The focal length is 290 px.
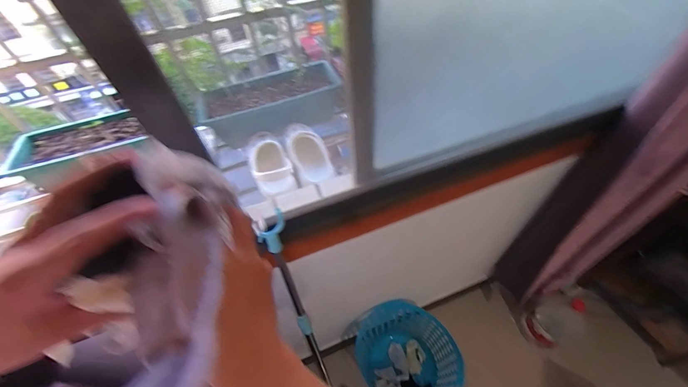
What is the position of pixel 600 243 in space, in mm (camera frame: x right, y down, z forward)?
(813, 157, 926)

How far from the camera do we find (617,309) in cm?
131.0

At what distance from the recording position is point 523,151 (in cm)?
67.4

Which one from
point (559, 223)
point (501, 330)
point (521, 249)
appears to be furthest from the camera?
point (501, 330)

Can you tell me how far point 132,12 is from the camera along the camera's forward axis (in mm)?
700

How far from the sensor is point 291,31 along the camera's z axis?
2.908ft

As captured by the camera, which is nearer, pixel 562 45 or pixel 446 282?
pixel 562 45

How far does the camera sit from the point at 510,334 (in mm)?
1510

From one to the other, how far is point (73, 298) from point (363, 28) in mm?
406

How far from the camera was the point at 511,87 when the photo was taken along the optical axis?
1.922 feet

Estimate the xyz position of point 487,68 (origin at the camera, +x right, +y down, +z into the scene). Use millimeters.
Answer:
(259, -225, 528)

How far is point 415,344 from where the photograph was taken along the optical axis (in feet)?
4.434

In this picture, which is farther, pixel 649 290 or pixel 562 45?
pixel 649 290

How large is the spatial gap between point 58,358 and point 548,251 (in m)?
1.249

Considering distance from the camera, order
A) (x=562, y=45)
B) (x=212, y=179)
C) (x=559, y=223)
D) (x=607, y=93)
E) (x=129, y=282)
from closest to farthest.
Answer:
(x=129, y=282)
(x=212, y=179)
(x=562, y=45)
(x=607, y=93)
(x=559, y=223)

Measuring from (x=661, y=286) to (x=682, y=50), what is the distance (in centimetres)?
100.9

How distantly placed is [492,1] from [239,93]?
0.762 m

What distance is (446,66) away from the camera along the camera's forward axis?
0.499 metres

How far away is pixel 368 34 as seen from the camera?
1.306 ft

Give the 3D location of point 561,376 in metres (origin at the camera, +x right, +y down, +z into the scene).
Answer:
(0.983, 0.825, 1.322)

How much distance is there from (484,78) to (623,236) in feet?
2.564

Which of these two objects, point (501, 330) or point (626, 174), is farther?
point (501, 330)

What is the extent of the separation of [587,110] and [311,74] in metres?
0.779
